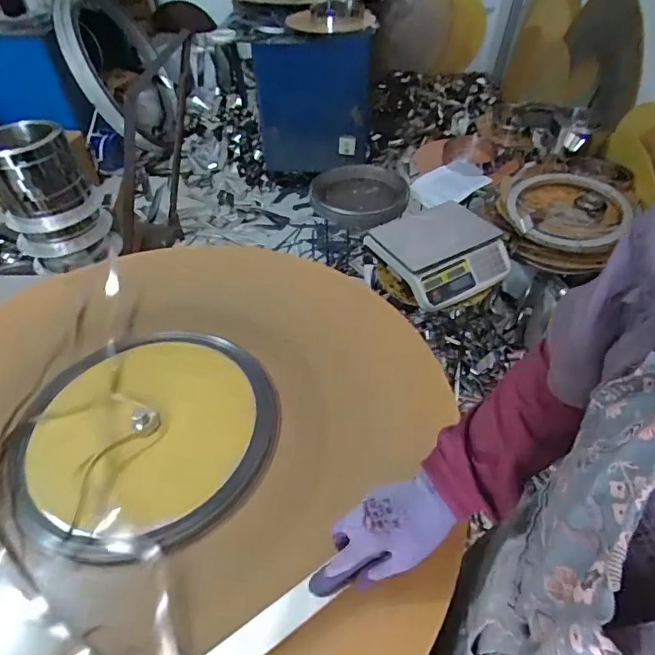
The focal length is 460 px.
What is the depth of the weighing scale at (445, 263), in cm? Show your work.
Opposite edges: (393, 274), (500, 229)
True size ≈ 34.7 cm
Apparent size = √((500 − 393)² + (274 − 229)²) = 116 px
Depth = focal length × true size / apparent size = 460 × 34.7 / 116 = 137.6 cm
